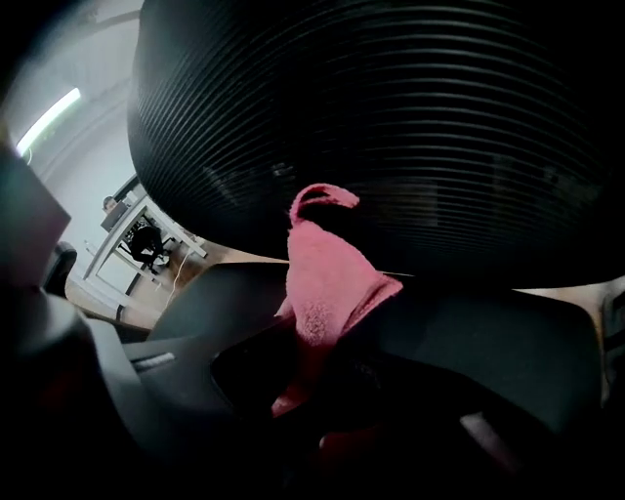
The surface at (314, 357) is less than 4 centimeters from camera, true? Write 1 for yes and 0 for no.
0
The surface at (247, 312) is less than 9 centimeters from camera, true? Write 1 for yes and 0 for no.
0
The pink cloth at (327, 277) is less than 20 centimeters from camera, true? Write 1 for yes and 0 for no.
1
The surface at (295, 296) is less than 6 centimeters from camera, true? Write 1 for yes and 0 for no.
0
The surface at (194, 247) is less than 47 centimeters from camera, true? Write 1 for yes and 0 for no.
0
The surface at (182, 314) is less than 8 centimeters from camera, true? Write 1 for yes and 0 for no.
0
